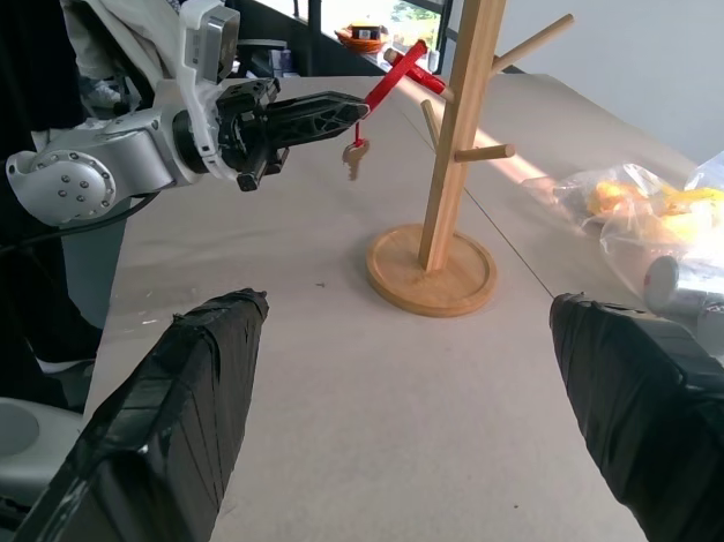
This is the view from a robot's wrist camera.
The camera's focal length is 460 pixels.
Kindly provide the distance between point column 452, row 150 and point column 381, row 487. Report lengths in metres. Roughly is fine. That's roughly 0.25 metres.
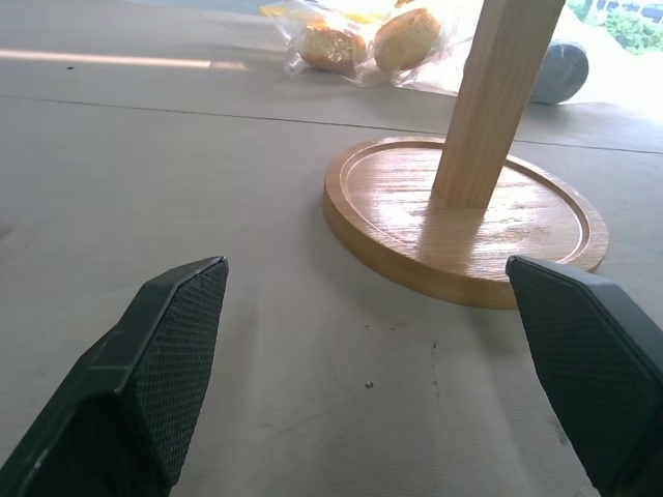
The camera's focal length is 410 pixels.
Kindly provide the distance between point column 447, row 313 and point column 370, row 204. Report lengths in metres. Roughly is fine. That's roughly 0.06 metres.
